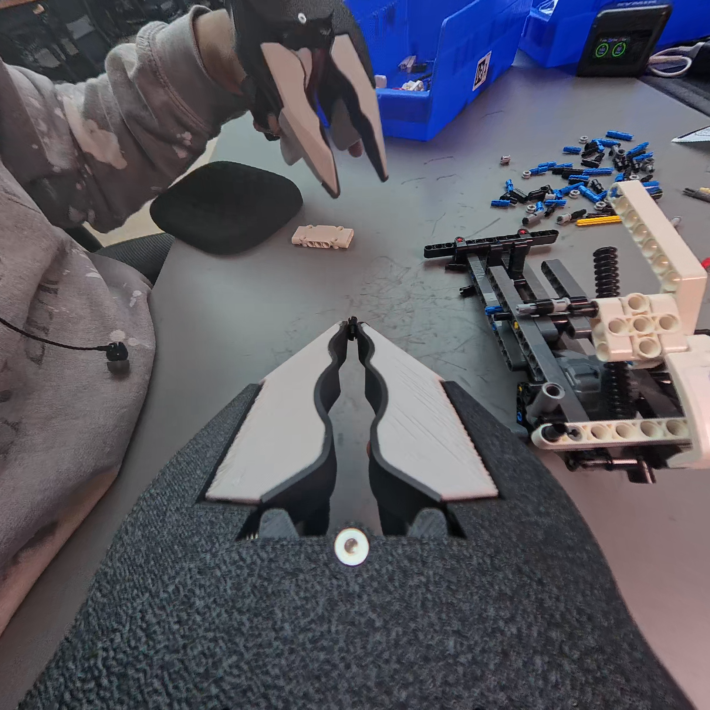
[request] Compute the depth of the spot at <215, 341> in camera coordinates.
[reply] 23.9 centimetres
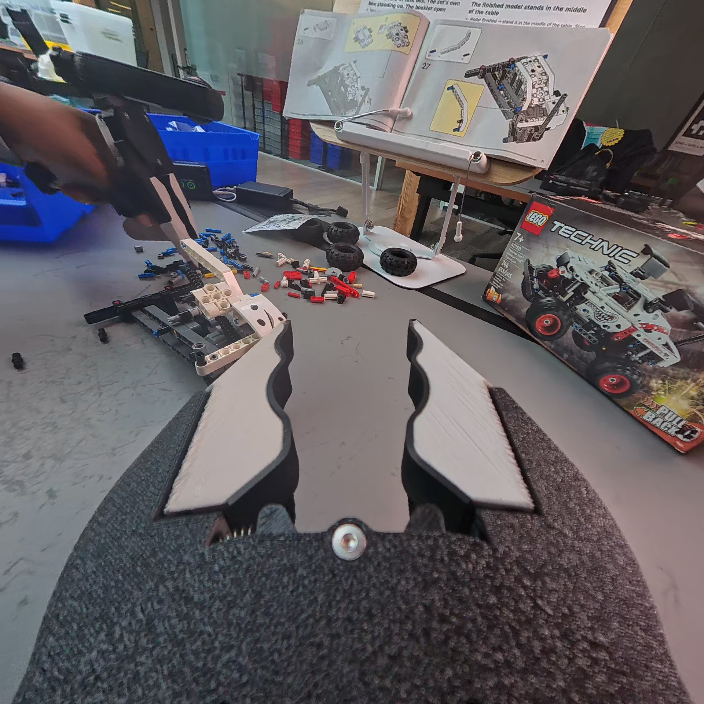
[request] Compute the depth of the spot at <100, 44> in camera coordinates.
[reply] 300.9 centimetres
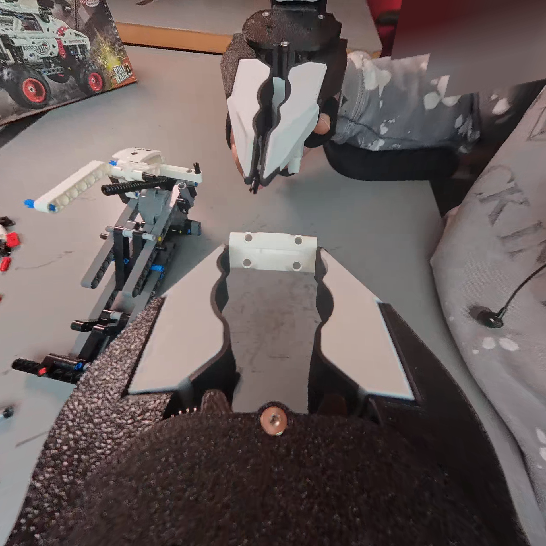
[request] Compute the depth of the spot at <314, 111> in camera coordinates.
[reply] 15.0 centimetres
